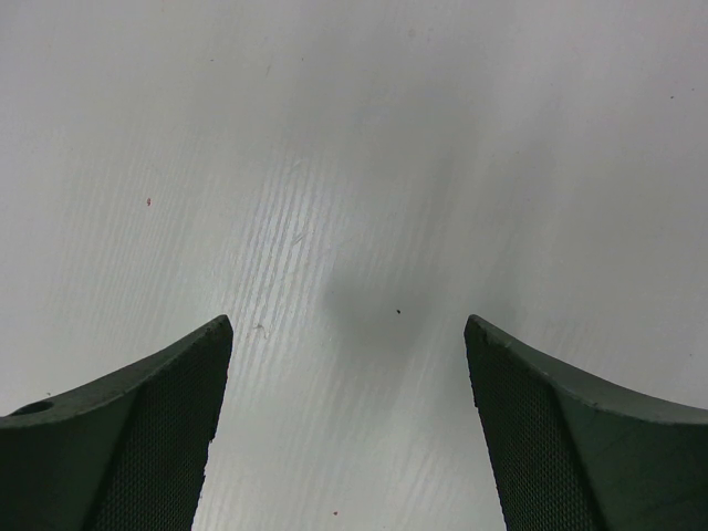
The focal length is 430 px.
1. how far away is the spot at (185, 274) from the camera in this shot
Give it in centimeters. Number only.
21.2
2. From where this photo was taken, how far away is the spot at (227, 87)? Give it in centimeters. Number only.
20.2
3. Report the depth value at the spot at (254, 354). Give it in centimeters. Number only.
20.9
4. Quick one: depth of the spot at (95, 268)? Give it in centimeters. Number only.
22.0
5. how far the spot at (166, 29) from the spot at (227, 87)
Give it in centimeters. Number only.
4.3
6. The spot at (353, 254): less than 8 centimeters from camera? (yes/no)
No
